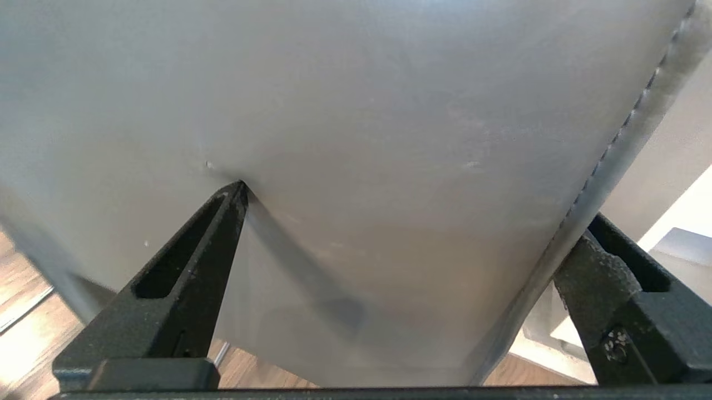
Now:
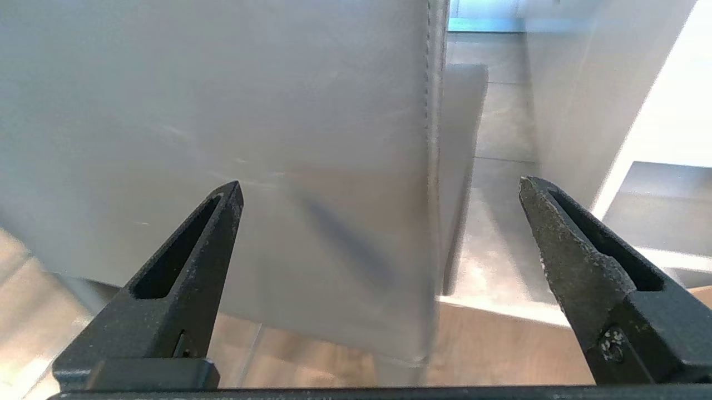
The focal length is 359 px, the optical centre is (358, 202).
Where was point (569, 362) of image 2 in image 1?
out of view
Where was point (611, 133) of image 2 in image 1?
[658, 196]
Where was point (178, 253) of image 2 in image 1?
on the gripper
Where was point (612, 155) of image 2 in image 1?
[655, 220]
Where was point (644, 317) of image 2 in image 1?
on the gripper
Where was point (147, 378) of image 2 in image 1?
on the gripper
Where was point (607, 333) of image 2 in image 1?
on the gripper
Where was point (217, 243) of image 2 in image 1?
on the gripper
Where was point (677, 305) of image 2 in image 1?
on the gripper
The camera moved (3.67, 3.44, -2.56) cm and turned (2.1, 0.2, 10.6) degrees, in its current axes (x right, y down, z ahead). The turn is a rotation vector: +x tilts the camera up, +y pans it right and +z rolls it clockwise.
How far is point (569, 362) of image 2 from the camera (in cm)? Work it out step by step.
Same point in image 1: out of view, so can't triangulate
Depth by eye ≈ 71.7 cm
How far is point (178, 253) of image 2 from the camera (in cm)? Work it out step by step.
Same point in image 1: it moves with the camera, so can't triangulate
Depth by eye ≈ 8.6 cm
